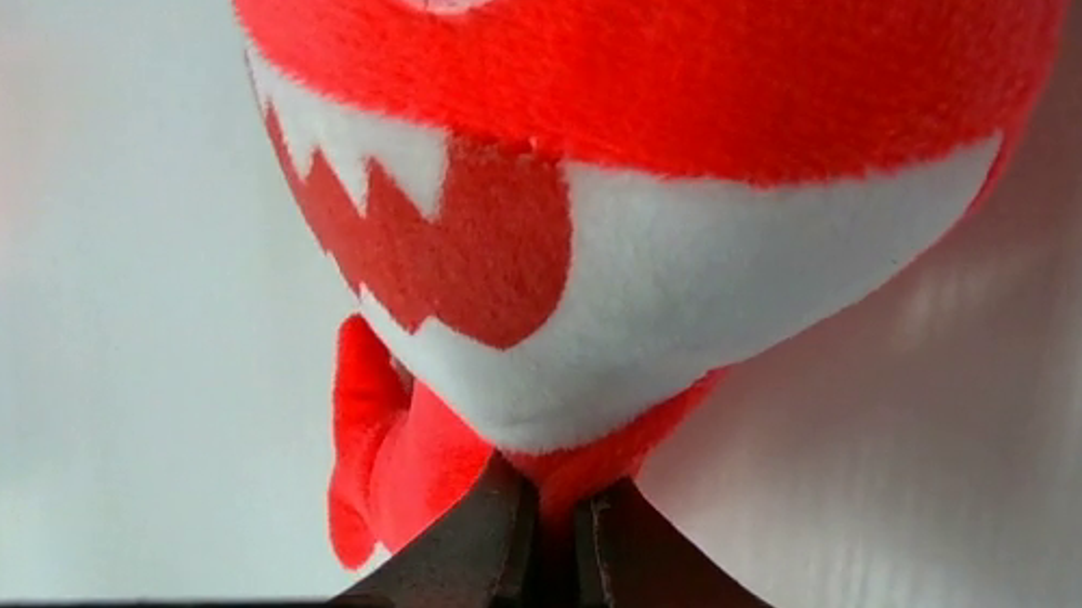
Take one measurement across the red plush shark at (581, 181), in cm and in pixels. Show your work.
Real span ≈ 7.5 cm
Edge pixels: (288, 181), (990, 181)
Apparent span = 990 - 288 = 702 px
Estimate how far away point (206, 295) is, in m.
0.271
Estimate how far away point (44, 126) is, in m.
0.319
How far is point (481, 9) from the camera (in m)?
0.075
